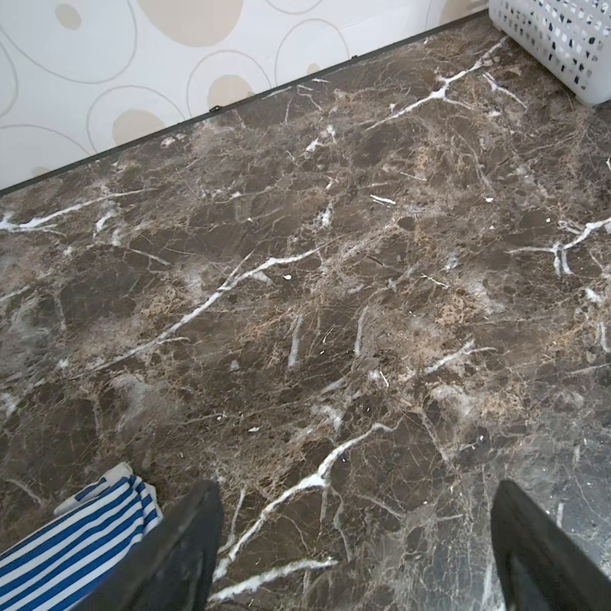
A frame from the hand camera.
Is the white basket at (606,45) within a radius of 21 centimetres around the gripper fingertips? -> no
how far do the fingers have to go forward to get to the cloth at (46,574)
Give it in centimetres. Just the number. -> 4.8
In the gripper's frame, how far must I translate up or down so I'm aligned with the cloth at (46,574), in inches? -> 5.2 down
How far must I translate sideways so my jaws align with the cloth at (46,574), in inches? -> 7.1 left
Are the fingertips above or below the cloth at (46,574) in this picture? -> above
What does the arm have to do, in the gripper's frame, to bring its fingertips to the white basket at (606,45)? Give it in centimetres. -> 23.5 right, then 14.7 up, then 32.6 forward
